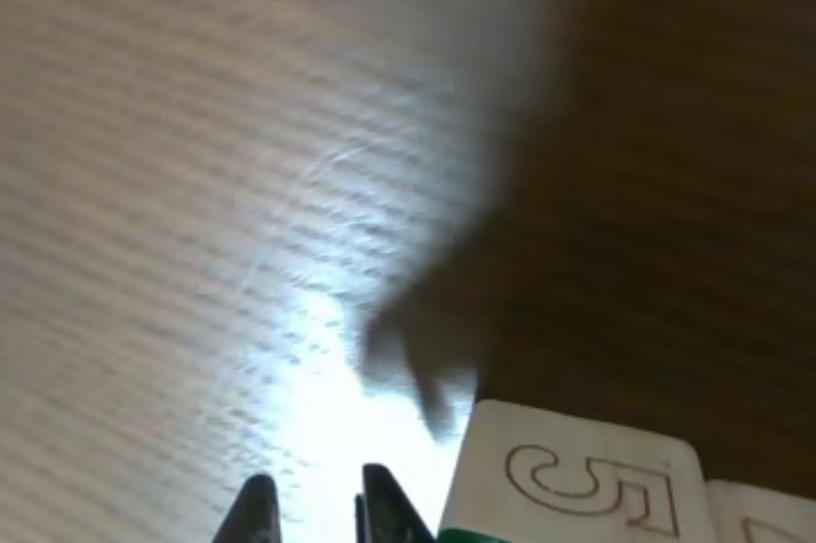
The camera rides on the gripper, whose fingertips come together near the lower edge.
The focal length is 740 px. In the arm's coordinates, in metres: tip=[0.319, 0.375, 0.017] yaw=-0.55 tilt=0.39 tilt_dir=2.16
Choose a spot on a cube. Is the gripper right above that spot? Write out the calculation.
Cube: pixel (577, 539)
Spot straight below the gripper: (356, 445)
Gap right in the image ≈ 0.033 m
Gap up in the image ≈ 0.010 m, ignoring height (the point only appears below the landing spot because of the viewpoint)
Image right, in the arm's axes = (cos(yaw), sin(yaw)) = (cos(-0.55), sin(-0.55)) = (0.853, -0.523)
Image up, in the arm's axes = (-sin(yaw), cos(yaw)) = (0.523, 0.853)
Move = gap right × image right + gap up × image up = 0.033 × (0.853, -0.523) + 0.010 × (0.523, 0.853) = (0.033, -0.009) m
Target = tip + move = (0.319, 0.375) + (0.033, -0.009) = (0.352, 0.366) m
Distance to move = √(0.033² + (-0.009)²) = 0.034 m
Lined up (within 0.02 m)? 0.034 ≥ 0.02, so no
